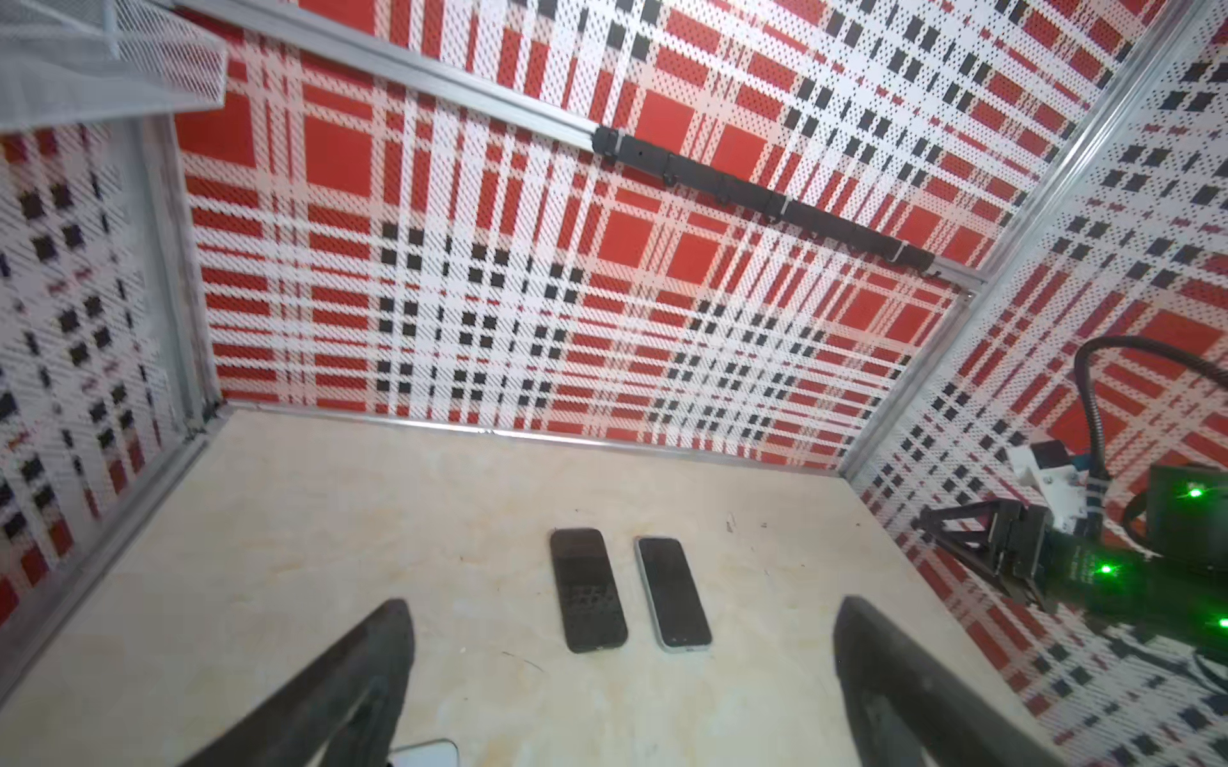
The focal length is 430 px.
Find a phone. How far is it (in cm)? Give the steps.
Pixel: (595, 624)
Opposite edges: (578, 529), (598, 648)
Span in the image = sqrt((598 - 578)^2 + (648 - 529)^2) = 121 px
Actual span ≈ 14.4 cm
Depth = focal length * actual span / span in the image = 430 * 14.4 / 121 = 51.2 cm
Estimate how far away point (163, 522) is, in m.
0.452
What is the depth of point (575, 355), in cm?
73.3
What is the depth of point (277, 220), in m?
0.524
